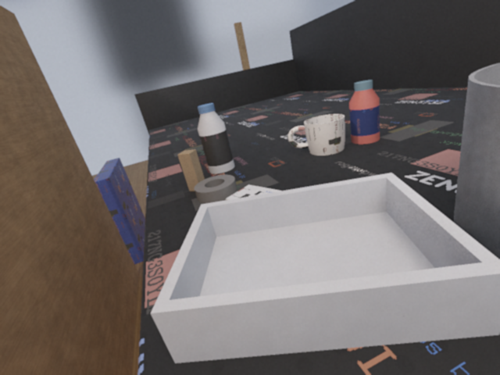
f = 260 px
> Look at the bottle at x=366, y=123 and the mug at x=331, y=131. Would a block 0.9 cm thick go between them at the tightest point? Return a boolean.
True
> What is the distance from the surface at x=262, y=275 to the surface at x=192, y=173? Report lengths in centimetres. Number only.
25.8
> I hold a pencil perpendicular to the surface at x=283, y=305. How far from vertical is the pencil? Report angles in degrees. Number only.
90
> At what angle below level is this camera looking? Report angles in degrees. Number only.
23
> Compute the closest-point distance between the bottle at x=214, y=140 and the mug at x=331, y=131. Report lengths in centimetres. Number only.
11.4
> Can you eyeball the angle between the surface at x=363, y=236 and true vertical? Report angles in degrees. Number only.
90
